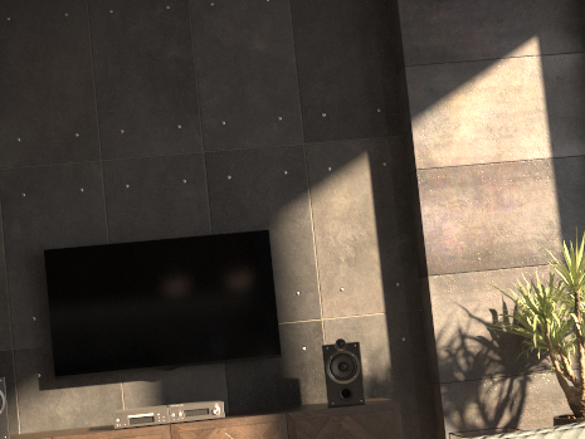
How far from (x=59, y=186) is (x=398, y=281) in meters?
2.01

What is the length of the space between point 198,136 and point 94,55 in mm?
748

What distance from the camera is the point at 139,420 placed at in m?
5.67

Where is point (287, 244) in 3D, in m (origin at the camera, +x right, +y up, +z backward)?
(-0.03, -0.15, -6.37)

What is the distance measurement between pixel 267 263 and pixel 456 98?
1.42 meters

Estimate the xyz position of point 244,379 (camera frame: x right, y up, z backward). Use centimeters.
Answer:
(-27, -90, -625)

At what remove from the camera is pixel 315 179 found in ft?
21.1

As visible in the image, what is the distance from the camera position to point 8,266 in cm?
613

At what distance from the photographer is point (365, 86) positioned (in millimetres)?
6543

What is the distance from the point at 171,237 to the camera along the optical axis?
6282mm

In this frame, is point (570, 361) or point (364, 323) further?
point (364, 323)

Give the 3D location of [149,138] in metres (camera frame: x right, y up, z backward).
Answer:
(-0.82, 0.46, -6.33)

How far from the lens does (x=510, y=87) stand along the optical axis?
6.46 m

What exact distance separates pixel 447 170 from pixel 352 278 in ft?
2.66

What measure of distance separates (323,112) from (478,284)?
132 cm

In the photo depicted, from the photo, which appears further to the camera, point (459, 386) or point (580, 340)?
point (459, 386)

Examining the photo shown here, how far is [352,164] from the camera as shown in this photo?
6.48 meters

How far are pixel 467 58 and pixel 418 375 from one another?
6.00ft

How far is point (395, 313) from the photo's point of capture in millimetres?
6411

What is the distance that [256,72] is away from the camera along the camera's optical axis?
21.2ft
